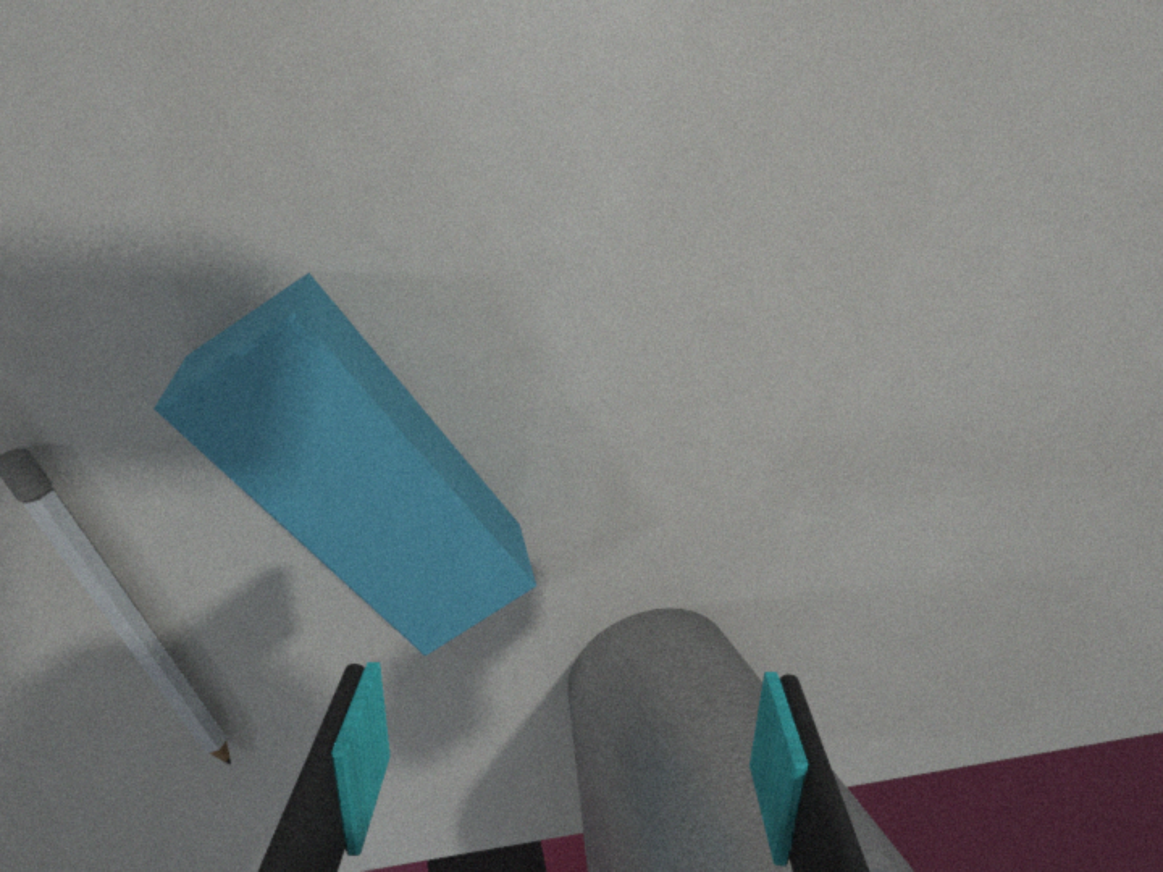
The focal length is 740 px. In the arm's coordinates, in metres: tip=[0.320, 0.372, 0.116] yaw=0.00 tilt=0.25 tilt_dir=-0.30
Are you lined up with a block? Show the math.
Block: at (351, 465)
Going straight down, the gripper lands at: (499, 452)
Offset right in the picture ~ -0.036 m
Offset up in the picture ~ 0.017 m
Picture right, in the arm's axes = (cos(yaw), sin(yaw)) = (cos(0.00), sin(0.00)) = (1.000, 0.000)
Picture up, in the arm's axes = (-sin(yaw), cos(yaw)) = (0.000, 1.000)
Move = offset right * picture right + offset up * picture up = -0.036 * (1.000, 0.000) + 0.017 * (0.000, 1.000) = (-0.036, 0.017) m
New position = tip + move = (0.320, 0.372) + (-0.036, 0.017) = (0.284, 0.389) m
Distance to move = sqrt((-0.036)**2 + 0.017**2) = 0.040 m
Lined up (within 0.02 m)? 0.040 >= 0.02, so no
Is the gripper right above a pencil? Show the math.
Pencil: at (109, 596)
Going straight down, the gripper lands at: (499, 452)
Offset right in the picture ~ -0.100 m
Offset up in the picture ~ -0.027 m
Picture right, in the arm's axes = (cos(yaw), sin(yaw)) = (cos(0.00), sin(0.00)) = (1.000, 0.000)
Picture up, in the arm's axes = (-sin(yaw), cos(yaw)) = (0.000, 1.000)
Move = offset right * picture right + offset up * picture up = -0.100 * (1.000, 0.000) + (-0.027) * (0.000, 1.000) = (-0.100, -0.027) m
New position = tip + move = (0.320, 0.372) + (-0.100, -0.027) = (0.220, 0.345) m
Distance to move = sqrt((-0.100)**2 + (-0.027)**2) = 0.104 m
Lined up (within 0.02 m)? 0.104 >= 0.02, so no
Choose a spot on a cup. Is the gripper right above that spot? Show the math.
Cup: at (677, 753)
Going straight down, the gripper lands at: (499, 452)
Offset right in the picture ~ 0.035 m
Offset up in the picture ~ -0.058 m
Picture right, in the arm's axes = (cos(yaw), sin(yaw)) = (cos(0.00), sin(0.00)) = (1.000, 0.000)
Picture up, in the arm's axes = (-sin(yaw), cos(yaw)) = (0.000, 1.000)
Move = offset right * picture right + offset up * picture up = 0.035 * (1.000, 0.000) + (-0.058) * (0.000, 1.000) = (0.035, -0.058) m
New position = tip + move = (0.320, 0.372) + (0.035, -0.058) = (0.355, 0.314) m
Distance to move = sqrt(0.035**2 + (-0.058)**2) = 0.068 m
Lined up (within 0.02 m)? 0.068 >= 0.02, so no
